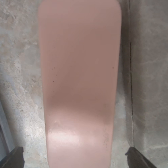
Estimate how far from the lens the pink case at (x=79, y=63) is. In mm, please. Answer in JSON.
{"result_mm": 100}
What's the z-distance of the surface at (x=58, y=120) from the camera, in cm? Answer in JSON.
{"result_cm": 11.1}
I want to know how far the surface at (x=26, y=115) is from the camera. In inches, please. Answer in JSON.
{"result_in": 5.4}
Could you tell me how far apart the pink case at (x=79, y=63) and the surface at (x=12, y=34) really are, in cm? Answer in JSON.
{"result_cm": 8.4}
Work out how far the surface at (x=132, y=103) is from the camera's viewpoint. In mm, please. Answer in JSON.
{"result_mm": 126}
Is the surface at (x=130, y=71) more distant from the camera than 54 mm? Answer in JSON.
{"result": true}
